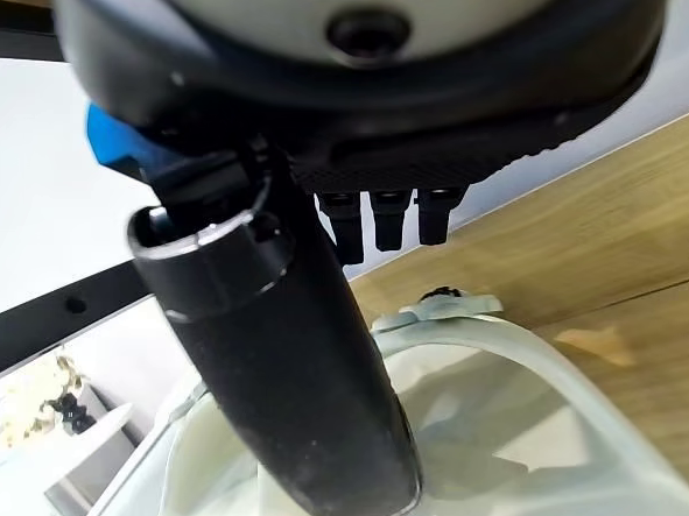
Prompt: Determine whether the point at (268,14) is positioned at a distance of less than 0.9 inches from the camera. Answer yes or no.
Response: no

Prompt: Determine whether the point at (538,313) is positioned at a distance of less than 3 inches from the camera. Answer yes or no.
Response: no

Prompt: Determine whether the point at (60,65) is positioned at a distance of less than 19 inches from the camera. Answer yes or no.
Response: yes

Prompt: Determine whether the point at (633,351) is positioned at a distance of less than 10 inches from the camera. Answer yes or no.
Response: yes

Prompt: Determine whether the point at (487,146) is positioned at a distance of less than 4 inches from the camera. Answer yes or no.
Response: yes

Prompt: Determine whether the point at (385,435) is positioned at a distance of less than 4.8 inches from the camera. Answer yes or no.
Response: yes

